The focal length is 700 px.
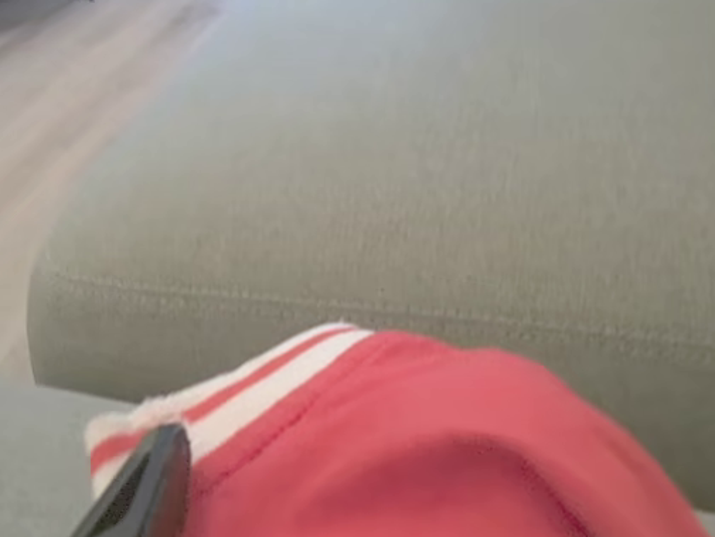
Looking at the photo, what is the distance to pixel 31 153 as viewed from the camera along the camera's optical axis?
4.343ft

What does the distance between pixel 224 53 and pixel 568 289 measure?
1.292 feet

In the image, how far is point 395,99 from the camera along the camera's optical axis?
0.51 m

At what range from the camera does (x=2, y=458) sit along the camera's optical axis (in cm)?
26.9

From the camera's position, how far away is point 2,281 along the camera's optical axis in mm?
1012

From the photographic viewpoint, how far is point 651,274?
372 millimetres

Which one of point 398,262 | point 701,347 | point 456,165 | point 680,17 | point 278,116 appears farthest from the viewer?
point 680,17

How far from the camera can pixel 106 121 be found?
140.6 cm

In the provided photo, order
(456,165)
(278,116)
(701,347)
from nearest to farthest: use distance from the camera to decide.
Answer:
(701,347), (456,165), (278,116)

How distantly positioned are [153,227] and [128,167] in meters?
0.08

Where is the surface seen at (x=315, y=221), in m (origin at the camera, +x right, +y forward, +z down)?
(-0.025, 0.421, -0.027)

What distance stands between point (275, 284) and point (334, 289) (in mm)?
35

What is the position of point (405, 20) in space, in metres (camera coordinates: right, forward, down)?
(0.038, 0.621, -0.202)

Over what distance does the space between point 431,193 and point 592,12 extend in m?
0.29

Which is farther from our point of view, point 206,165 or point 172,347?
point 206,165

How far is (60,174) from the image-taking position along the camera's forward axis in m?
1.25

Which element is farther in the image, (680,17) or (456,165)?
(680,17)

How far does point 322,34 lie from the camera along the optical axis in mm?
619

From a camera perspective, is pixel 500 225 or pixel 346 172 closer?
pixel 500 225

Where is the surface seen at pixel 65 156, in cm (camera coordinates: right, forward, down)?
(-53.7, 130.4, -20.4)

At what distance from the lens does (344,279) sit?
1.299 ft

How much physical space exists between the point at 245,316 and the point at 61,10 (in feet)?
6.22

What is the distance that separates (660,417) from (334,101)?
302mm
